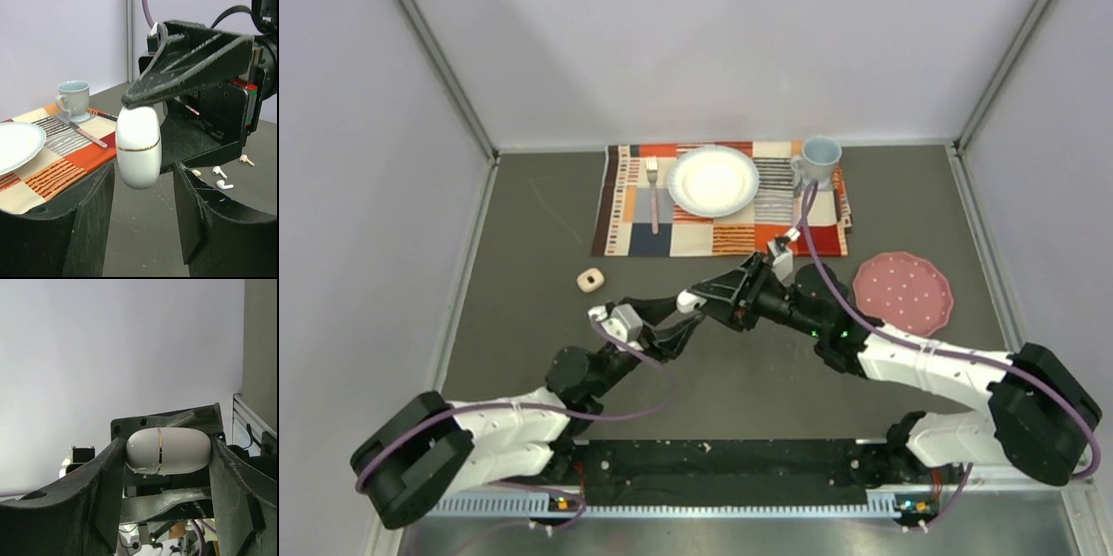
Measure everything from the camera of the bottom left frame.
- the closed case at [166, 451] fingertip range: 2.0cm.
